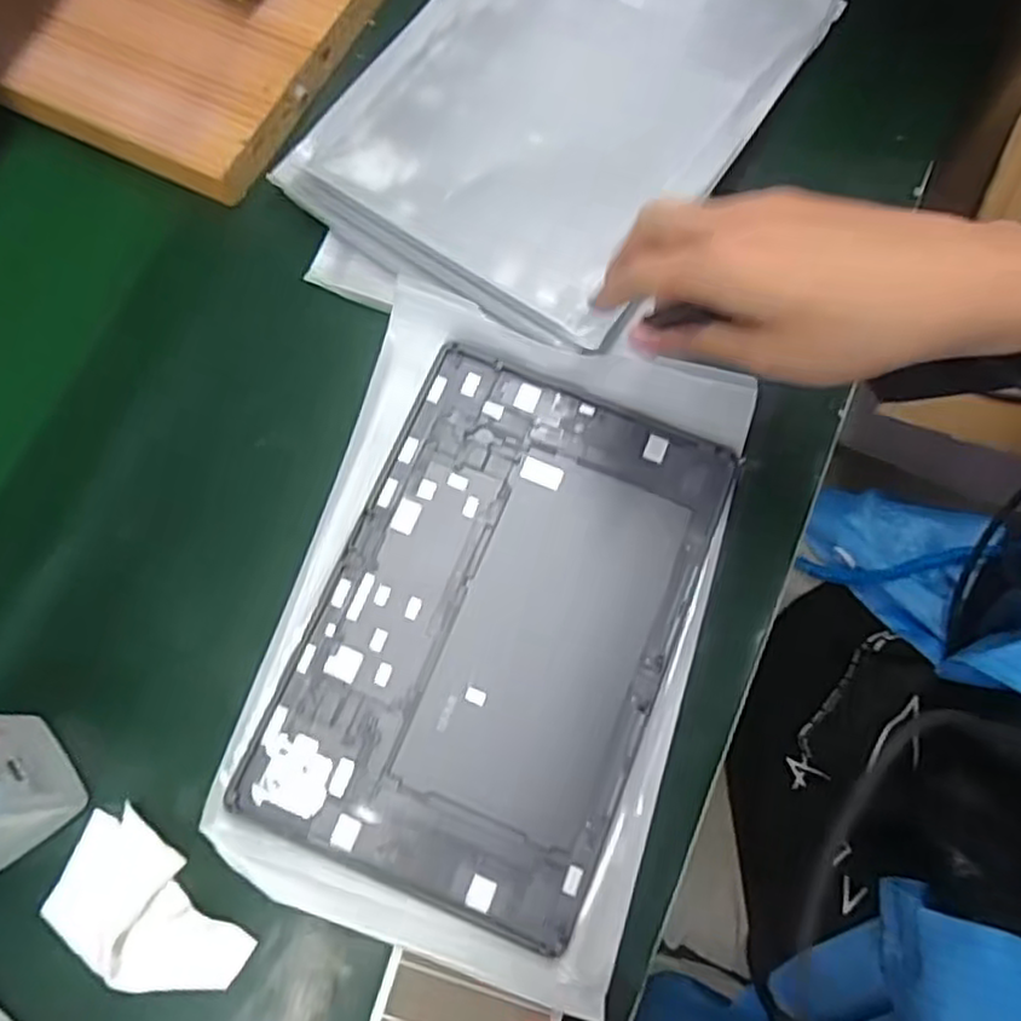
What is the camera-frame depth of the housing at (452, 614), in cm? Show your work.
Opposite edges: (602, 401), (386, 884)
Actual span across the view ≈ 26.0 cm
Span in pixels = √((602 - 386)² + (884 - 401)²) = 529 px
Focal length ≈ 780 px
Distance = focal length × actual span / span in pixels = 780 × 26.0 / 529 = 38.3 cm
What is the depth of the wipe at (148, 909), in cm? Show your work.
Opposite edges: (77, 843), (225, 990)
Actual span across the view ≈ 9.2 cm
Span in pixels = √((225 - 77)² + (990 - 843)²) = 209 px
Distance = focal length × actual span / span in pixels = 780 × 9.2 / 209 = 34.3 cm
